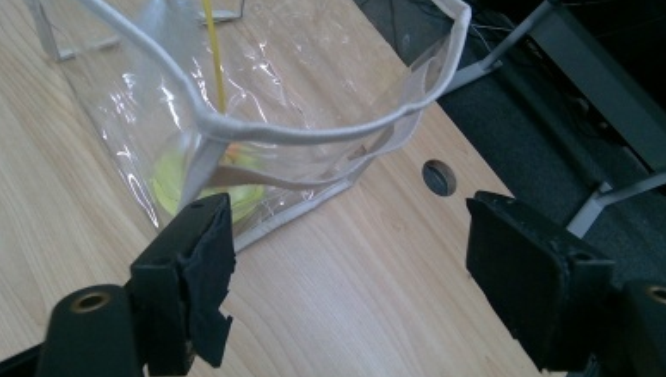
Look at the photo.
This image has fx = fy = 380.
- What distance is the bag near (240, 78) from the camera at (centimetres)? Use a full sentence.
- In this image, the depth of the bag near (240, 78) is roughly 39.8 centimetres.
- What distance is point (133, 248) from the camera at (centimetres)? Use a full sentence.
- In this image, the depth of point (133, 248) is roughly 29.6 centimetres.
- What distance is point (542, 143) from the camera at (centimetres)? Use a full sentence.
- In this image, the depth of point (542, 143) is roughly 166.1 centimetres.
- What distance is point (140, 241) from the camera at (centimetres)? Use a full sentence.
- In this image, the depth of point (140, 241) is roughly 29.9 centimetres.
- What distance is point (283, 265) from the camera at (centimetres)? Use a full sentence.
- In this image, the depth of point (283, 265) is roughly 33.7 centimetres.
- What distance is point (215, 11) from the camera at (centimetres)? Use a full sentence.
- In this image, the depth of point (215, 11) is roughly 41.9 centimetres.
